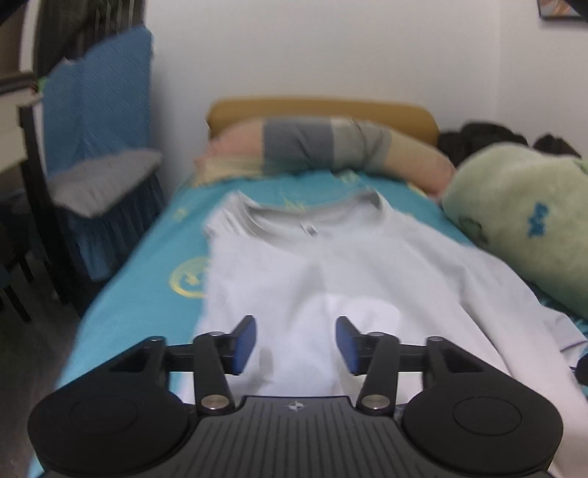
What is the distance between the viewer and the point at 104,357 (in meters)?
0.183

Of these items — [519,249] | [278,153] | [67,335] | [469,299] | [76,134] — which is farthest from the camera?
[76,134]

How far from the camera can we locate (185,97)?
0.888 meters

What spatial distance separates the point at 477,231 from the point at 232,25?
1.026 meters

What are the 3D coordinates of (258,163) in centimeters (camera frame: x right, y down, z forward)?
(-8.0, -19.6, 56.0)

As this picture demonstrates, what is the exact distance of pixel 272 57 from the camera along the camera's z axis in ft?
2.599

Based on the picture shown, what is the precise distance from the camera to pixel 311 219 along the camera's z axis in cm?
36.3

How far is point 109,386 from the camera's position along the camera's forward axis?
0.057 metres

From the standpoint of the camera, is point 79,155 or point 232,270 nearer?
point 232,270

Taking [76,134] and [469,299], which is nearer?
[469,299]

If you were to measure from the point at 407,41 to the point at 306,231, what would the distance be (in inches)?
35.85

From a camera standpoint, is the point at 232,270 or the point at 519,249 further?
the point at 519,249

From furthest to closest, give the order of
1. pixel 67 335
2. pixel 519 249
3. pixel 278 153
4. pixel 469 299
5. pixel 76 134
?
pixel 76 134 > pixel 67 335 > pixel 278 153 > pixel 519 249 > pixel 469 299

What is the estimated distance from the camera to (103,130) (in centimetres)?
78.3

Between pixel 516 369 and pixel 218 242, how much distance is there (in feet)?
1.046

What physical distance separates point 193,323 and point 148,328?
0.145 ft

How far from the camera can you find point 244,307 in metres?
0.205

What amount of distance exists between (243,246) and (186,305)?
0.086 m

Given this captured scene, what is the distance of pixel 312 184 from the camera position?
49.1 cm

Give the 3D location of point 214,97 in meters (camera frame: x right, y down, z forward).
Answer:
(-0.308, -0.602, 0.886)

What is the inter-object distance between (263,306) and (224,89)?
96.8 cm

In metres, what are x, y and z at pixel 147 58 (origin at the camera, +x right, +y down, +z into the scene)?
(-0.511, -0.678, 0.653)

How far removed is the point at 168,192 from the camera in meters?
1.097
